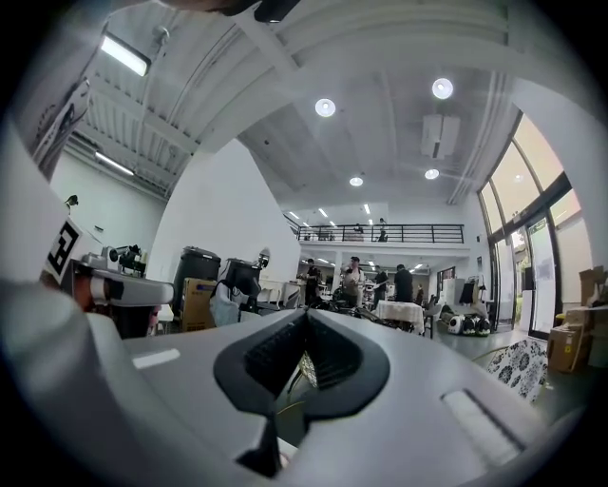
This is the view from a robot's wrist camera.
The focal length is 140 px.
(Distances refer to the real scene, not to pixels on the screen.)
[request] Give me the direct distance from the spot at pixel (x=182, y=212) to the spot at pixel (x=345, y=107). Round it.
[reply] About 4.9 m.
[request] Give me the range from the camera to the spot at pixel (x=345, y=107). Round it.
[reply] Somewhere near 3.4 m.
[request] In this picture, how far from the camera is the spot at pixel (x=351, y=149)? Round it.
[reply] I'd estimate 4.9 m.
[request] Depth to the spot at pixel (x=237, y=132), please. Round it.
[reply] I'd say 1.3 m.
